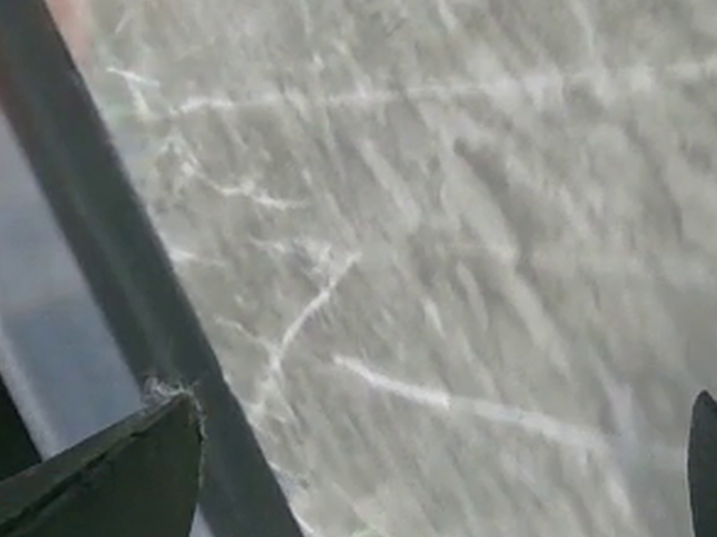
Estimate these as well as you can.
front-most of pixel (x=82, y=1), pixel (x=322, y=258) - pixel (x=322, y=258)
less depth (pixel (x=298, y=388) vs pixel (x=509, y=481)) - pixel (x=509, y=481)
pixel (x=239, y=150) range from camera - 29.6 cm
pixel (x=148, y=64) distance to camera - 33.5 cm
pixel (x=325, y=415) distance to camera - 31.7 cm
